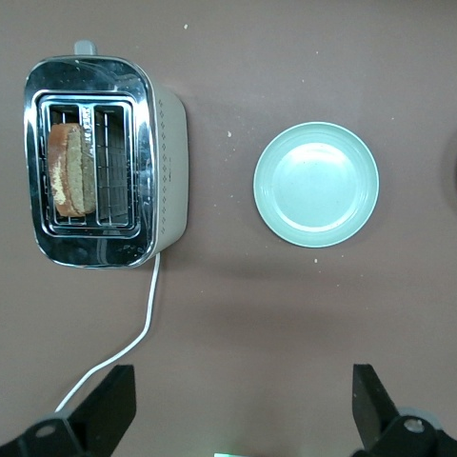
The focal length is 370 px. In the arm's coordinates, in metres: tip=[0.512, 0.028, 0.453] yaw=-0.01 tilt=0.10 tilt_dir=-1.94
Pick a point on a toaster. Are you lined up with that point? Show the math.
Toaster: at (130, 118)
Spot straight below the gripper: (271, 222)
Error right in the picture ≈ -0.154 m
Error up in the picture ≈ 0.147 m
Picture right, in the arm's axes = (cos(yaw), sin(yaw)) = (cos(-0.01), sin(-0.01)) = (1.000, -0.010)
Picture up, in the arm's axes = (-sin(yaw), cos(yaw)) = (0.010, 1.000)
Move = error right × picture right + error up × picture up = -0.154 × (1.000, -0.010) + 0.147 × (0.010, 1.000) = (-0.153, 0.149) m
Target = tip + move = (0.512, 0.028) + (-0.153, 0.149) = (0.359, 0.177) m
Distance to move = √((-0.153)² + 0.149²) = 0.214 m
Lined up (within 0.02 m)? 0.214 ≥ 0.02, so no
